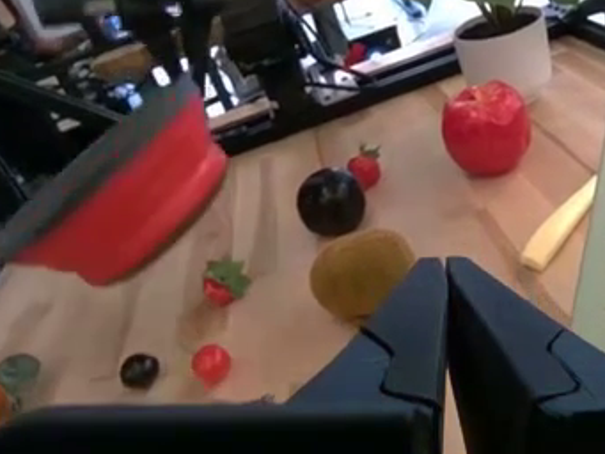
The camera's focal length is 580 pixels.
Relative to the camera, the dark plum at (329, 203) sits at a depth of 48.0cm.
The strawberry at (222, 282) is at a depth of 46.5cm.
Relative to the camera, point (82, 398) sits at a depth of 45.2cm.
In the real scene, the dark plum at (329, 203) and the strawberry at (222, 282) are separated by 10.4cm, point to point.
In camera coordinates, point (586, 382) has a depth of 5.9cm.
